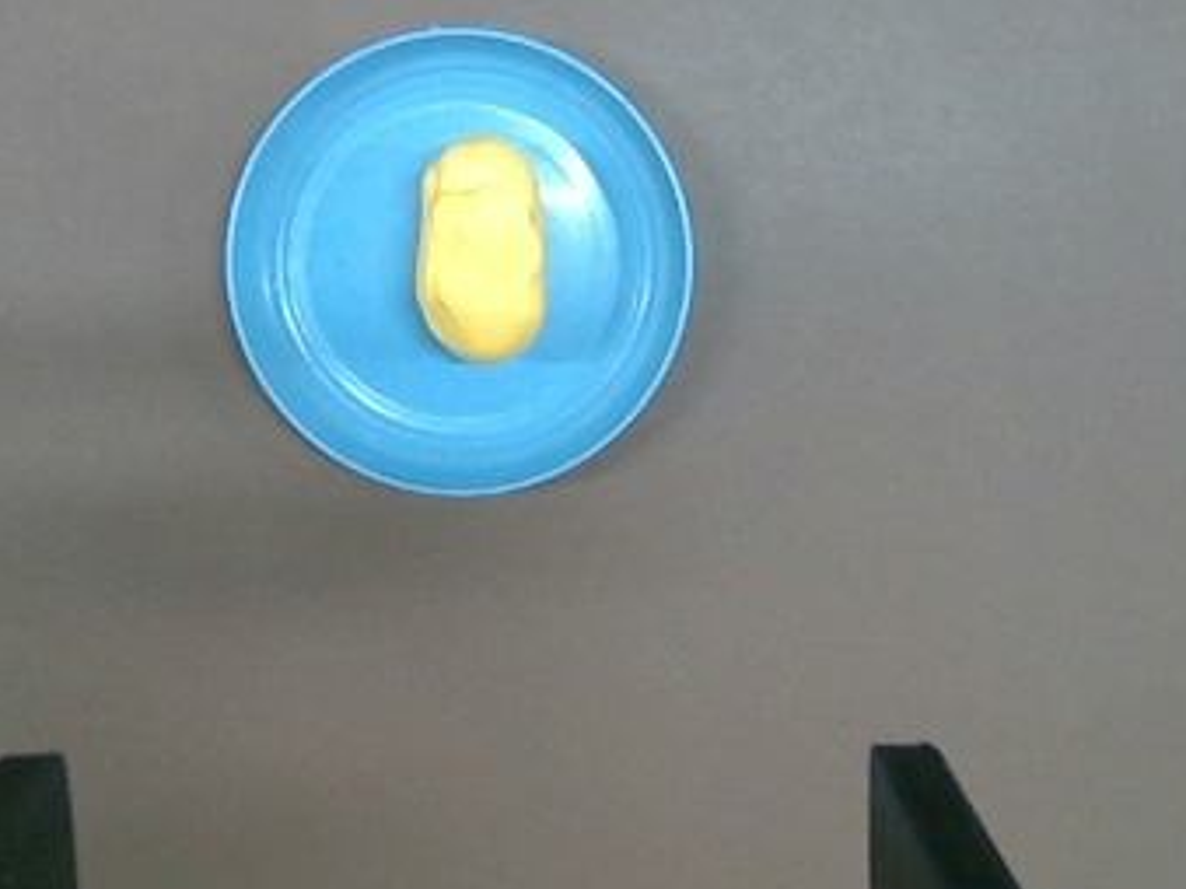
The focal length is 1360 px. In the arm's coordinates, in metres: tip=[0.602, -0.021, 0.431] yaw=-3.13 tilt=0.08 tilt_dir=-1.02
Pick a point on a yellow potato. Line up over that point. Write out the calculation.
Yellow potato: pixel (477, 288)
Going straight down, the gripper lands at: (567, 368)
Error right in the image ≈ -0.035 m
Error up in the image ≈ 0.037 m
Image right, in the arm's axes = (cos(yaw), sin(yaw)) = (cos(-3.13), sin(-3.13)) = (-1.000, -0.012)
Image up, in the arm's axes = (-sin(yaw), cos(yaw)) = (0.012, -1.000)
Move = error right × image right + error up × image up = -0.035 × (-1.000, -0.012) + 0.037 × (0.012, -1.000) = (0.035, -0.037) m
Target = tip + move = (0.602, -0.021) + (0.035, -0.037) = (0.637, -0.058) m
Length of the move = √(0.035² + (-0.037)²) = 0.051 m
Lined up before the move (within 0.02 m)? 0.051 ≥ 0.02, so no
